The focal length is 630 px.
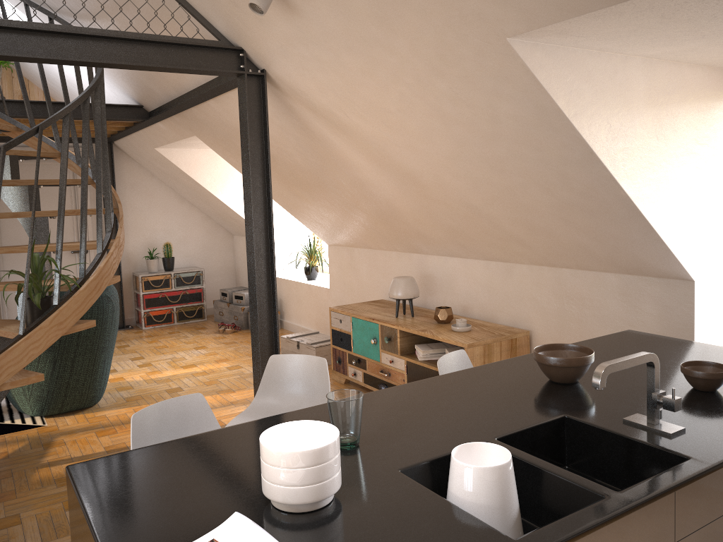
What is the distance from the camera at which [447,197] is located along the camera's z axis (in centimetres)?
401

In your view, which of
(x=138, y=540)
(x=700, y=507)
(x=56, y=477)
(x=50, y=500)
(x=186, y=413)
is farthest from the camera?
(x=56, y=477)

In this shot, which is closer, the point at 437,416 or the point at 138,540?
the point at 138,540

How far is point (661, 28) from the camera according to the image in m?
2.40

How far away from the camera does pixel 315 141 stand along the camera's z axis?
4.37m

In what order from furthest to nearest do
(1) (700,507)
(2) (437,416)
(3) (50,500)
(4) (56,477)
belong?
(4) (56,477) → (3) (50,500) → (2) (437,416) → (1) (700,507)

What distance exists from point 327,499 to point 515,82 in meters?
1.94

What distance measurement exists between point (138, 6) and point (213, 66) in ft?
2.60

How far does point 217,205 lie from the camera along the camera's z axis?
772 centimetres

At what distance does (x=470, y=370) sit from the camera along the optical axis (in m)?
2.38

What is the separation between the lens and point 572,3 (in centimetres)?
215

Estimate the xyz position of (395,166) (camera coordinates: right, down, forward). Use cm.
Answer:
(22, -50, 403)

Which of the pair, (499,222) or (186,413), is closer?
(186,413)

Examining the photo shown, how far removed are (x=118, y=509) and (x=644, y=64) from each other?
9.31ft

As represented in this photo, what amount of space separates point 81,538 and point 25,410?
3.76m

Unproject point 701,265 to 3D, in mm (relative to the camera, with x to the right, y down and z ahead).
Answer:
(1796, 112, 3306)

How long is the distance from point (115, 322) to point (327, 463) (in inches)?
161

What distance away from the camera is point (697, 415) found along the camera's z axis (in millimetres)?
1838

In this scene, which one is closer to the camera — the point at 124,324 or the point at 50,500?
the point at 50,500

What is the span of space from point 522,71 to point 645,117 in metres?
0.80

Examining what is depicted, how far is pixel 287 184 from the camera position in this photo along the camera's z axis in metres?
5.54

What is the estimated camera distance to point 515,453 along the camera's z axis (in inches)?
64.0

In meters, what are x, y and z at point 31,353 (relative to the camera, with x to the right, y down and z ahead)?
(-1.83, 0.61, 3.46)
